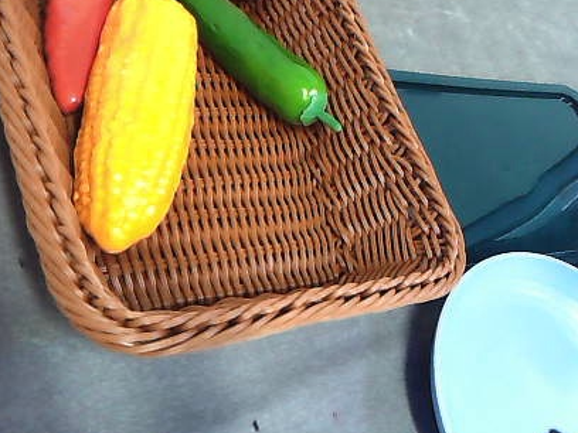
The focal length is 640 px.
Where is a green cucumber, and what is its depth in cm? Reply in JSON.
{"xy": [245, 44], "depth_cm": 35.4}
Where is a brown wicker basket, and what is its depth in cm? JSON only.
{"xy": [240, 317], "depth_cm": 25.1}
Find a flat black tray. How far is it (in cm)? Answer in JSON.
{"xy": [507, 142], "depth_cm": 50.1}
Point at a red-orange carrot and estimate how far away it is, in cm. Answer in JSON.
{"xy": [80, 14], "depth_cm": 30.3}
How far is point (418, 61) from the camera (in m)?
0.49
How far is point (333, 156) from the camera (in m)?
0.37
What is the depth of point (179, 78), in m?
0.29
